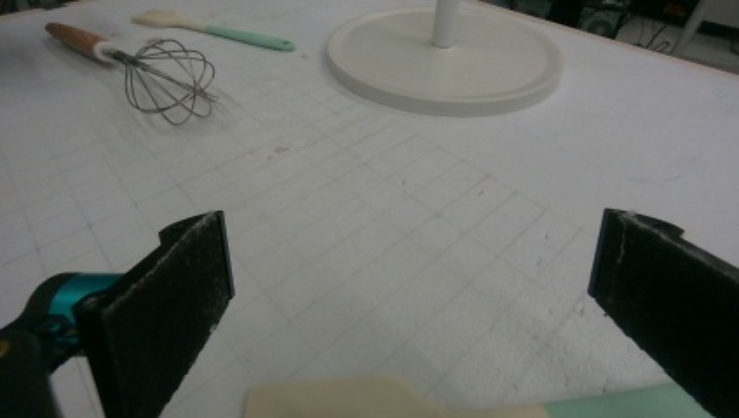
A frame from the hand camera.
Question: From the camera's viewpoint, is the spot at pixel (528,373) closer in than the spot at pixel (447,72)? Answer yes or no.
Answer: Yes

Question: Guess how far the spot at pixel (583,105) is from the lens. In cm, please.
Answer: 28.9 centimeters

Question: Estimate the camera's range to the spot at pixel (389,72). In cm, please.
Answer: 30.2 centimeters

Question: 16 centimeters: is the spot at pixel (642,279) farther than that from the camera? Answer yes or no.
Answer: No

